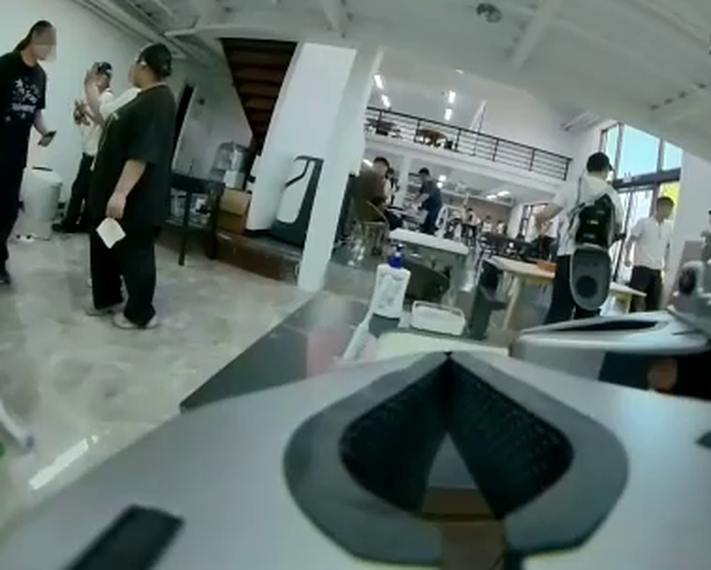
Distance of the point at x=655, y=31 relative to the point at x=407, y=27?
A: 4.76 metres
B: 22.03 metres
C: 2.22 metres
D: 10.24 metres
-> C: 2.22 metres
In terms of distance from the camera, by what margin does the point at x=584, y=63 exceed the point at x=612, y=49?
A: 0.32 metres
B: 0.22 metres
C: 0.46 metres
-> A: 0.32 metres
Estimate the camera's range to the point at x=444, y=100.
A: 1.30 metres
B: 3.02 metres
C: 1.98 metres
-> B: 3.02 metres
Say how much deeper the point at x=617, y=106 sits than the point at x=537, y=25.
A: 0.48 metres
B: 0.31 metres
-> B: 0.31 metres
